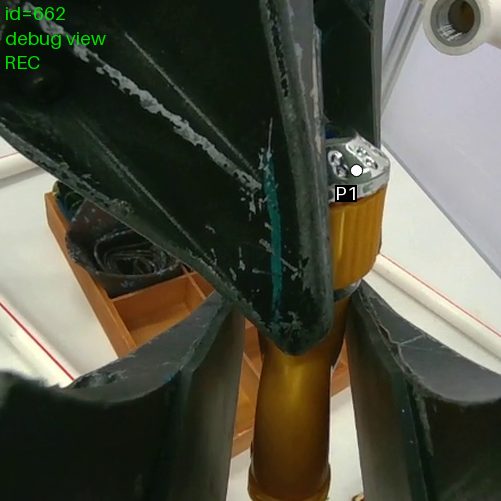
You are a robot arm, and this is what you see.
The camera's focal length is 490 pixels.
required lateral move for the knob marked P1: right
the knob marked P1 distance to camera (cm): 10.0
